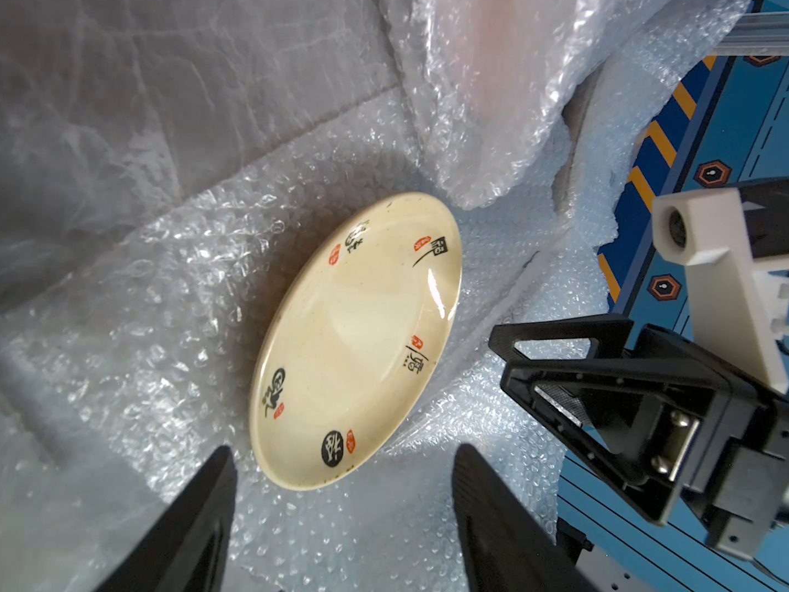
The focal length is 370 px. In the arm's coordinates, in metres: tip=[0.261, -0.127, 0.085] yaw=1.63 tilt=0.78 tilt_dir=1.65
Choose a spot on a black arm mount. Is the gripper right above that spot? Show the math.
Black arm mount: pixel (761, 457)
Where the gripper would land: (214, 334)
Gap right in the picture ≈ 0.145 m
Gap up in the picture ≈ -0.049 m
Picture right, in the arm's axes = (cos(yaw), sin(yaw)) = (cos(1.63), sin(1.63)) = (-0.059, 0.998)
Picture up, in the arm's axes = (-sin(yaw), cos(yaw)) = (-0.998, -0.059)
Move = gap right · picture right + gap up · picture up = 0.145 · (-0.059, 0.998) + (-0.049) · (-0.998, -0.059) = (0.040, 0.148) m
Target = tip + move = (0.261, -0.127) + (0.040, 0.148) = (0.301, 0.021) m
Distance to move = √(0.040² + 0.148²) = 0.153 m
Lined up (within 0.02 m)? 0.153 ≥ 0.02, so no
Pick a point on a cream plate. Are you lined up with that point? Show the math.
Cream plate: pixel (361, 326)
Where the gripper would land: (214, 334)
Gap right in the picture ≈ 0.081 m
Gap up in the picture ≈ -0.038 m (measured parallel to the ground, though from here the point appears above the landing spot)
Picture right, in the arm's axes = (cos(yaw), sin(yaw)) = (cos(1.63), sin(1.63)) = (-0.059, 0.998)
Picture up, in the arm's axes = (-sin(yaw), cos(yaw)) = (-0.998, -0.059)
Move = gap right · picture right + gap up · picture up = 0.081 · (-0.059, 0.998) + (-0.038) · (-0.998, -0.059) = (0.033, 0.083) m
Target = tip + move = (0.261, -0.127) + (0.033, 0.083) = (0.294, -0.044) m
Distance to move = √(0.033² + 0.083²) = 0.089 m
Lined up (within 0.02 m)? 0.089 ≥ 0.02, so no
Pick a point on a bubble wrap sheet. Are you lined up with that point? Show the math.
Bubble wrap sheet: pixel (508, 9)
Where the gripper would land: (214, 334)
Gap right in the picture ≈ 0.108 m
Gap up in the picture ≈ 0.104 m
Picture right, in the arm's axes = (cos(yaw), sin(yaw)) = (cos(1.63), sin(1.63)) = (-0.059, 0.998)
Picture up, in the arm's axes = (-sin(yaw), cos(yaw)) = (-0.998, -0.059)
Move = gap right · picture right + gap up · picture up = 0.108 · (-0.059, 0.998) + 0.104 · (-0.998, -0.059) = (-0.110, 0.102) m
Target = tip + move = (0.261, -0.127) + (-0.110, 0.102) = (0.151, -0.025) m
Distance to move = √((-0.110)² + 0.102²) = 0.150 m
Lined up (within 0.02 m)? 0.150 ≥ 0.02, so no
